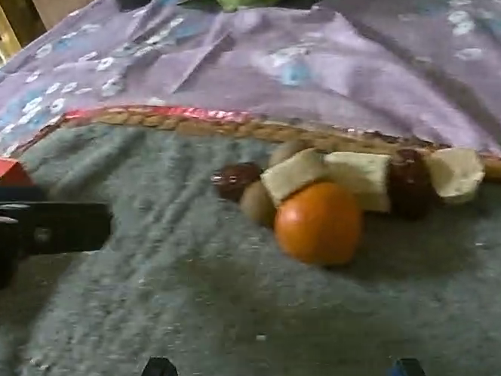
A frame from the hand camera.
[request] how wide the orange at x=319, y=224 is?
[reply] 35 millimeters
[request] How far does the brown round fruit at x=232, y=180 lie from the point of view of this shot?
[reply] 224 millimeters
